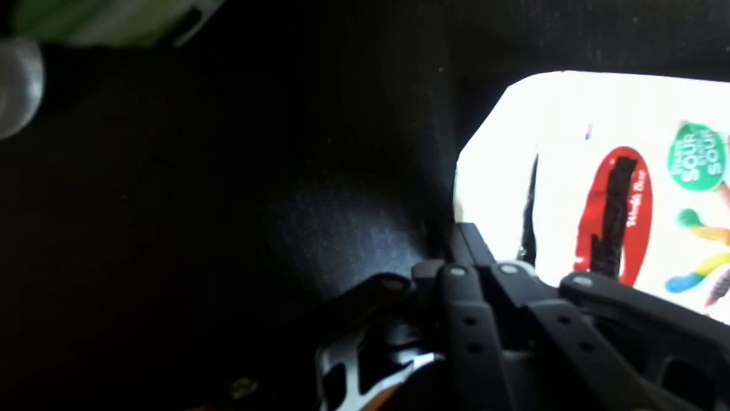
Input: How much distance separates the camera from point (525, 57)? Give it in m. Number only.
Output: 0.146
Input: please estimate depth for point (452, 194)
Give it in m. Number only.
Output: 0.156
Input: Estimate the camera's range to point (541, 250). Give it in m. Number only.
Output: 0.166
Input: When you look at this photo, can you tell me which of the two, point (640, 157) or point (590, 304), is positioned farther away from the camera that took it?
Output: point (640, 157)
Input: Point (97, 118) and point (452, 194): distance? Give it in m. Number only.
Output: 0.108
Input: How far is point (29, 194) from where the picture was taken? Give it in m. Number only.
Output: 0.123
Input: Estimate depth: point (97, 118). Give it in m. Number only.
Output: 0.120
